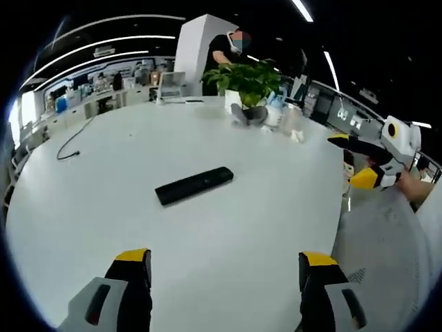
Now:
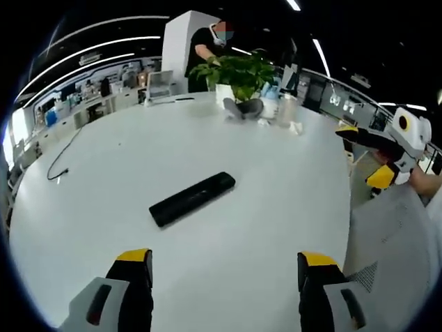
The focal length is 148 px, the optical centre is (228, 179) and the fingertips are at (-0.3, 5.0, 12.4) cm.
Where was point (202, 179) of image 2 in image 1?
[204, 171]
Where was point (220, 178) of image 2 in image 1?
[220, 172]
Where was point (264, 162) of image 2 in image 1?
[263, 164]
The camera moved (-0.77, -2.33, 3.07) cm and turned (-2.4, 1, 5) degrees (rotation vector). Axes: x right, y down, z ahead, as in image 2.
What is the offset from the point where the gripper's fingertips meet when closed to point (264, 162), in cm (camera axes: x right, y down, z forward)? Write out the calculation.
Same point in image 1: (263, 164)
Lens distortion: small
Without the rotation = (263, 164) rotated by (2.4, -1, -5) degrees = (259, 155)
Parallax in y = 155 - 162 = -7 px, too small to triangulate
Depth ≈ 33.9 cm
Right of the camera ≈ 8.6 cm
Down from the camera ≈ -4.0 cm
Offset = (right, down, depth) - fingertips = (8.6, -4.0, 33.9) - (-0.3, 5.0, 12.4) = (8.9, -9.0, 21.5) cm
Is that point where the fingertips would close? no
